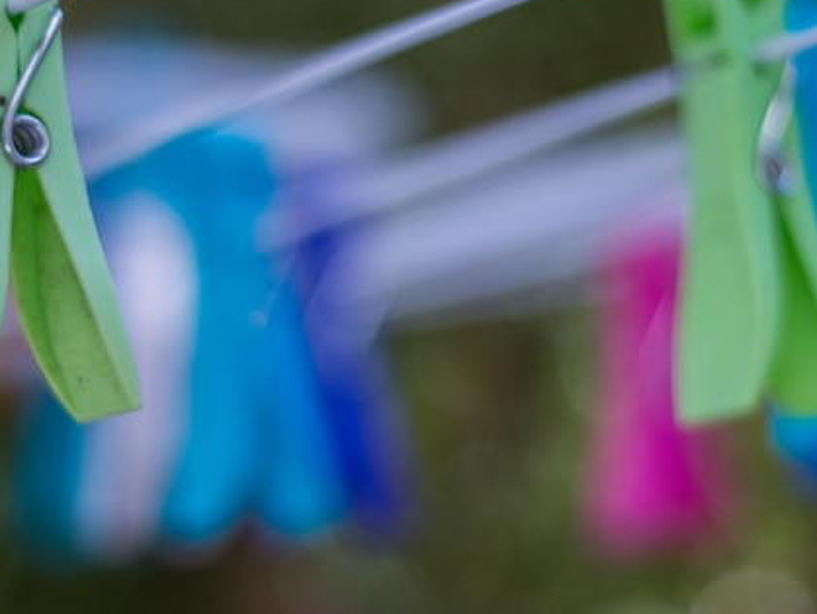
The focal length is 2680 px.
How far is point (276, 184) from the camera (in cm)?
51.1
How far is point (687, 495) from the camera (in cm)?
55.9
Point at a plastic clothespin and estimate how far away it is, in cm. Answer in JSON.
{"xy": [2, 155], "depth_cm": 32.0}
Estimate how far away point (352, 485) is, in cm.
50.8
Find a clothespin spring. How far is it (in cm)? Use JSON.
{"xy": [14, 122], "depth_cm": 32.2}
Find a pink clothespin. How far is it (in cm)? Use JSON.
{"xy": [640, 417], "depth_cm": 55.0}
